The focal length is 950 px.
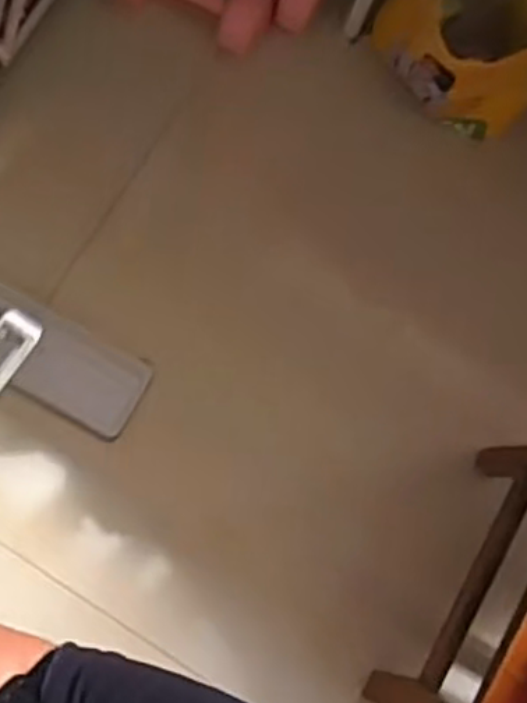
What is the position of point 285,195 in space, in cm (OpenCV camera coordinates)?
(2.8, -21.6, 138.6)

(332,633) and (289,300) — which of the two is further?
(289,300)

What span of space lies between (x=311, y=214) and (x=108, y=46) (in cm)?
35.7

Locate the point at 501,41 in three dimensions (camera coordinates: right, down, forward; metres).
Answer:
(0.285, -0.372, 1.239)

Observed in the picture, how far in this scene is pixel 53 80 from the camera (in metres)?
1.274

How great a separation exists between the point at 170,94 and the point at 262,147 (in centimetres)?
14.6

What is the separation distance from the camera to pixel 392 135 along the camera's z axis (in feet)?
4.522

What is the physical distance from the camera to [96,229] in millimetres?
1332

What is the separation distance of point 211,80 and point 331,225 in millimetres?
258

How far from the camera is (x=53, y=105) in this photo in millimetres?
1279

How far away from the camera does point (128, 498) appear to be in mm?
1244

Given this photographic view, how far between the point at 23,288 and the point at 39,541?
348 millimetres

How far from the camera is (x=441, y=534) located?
4.266 feet

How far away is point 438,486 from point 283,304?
0.337 meters

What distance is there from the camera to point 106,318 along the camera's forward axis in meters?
1.337

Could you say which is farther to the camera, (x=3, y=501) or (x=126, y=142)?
(x=126, y=142)

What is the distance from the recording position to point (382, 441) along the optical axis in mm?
1343

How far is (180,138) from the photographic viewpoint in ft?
4.423

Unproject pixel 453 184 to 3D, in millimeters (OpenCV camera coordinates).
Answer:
(261, -226, 1383)

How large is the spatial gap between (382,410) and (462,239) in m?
0.264

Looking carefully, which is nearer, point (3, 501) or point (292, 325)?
point (3, 501)
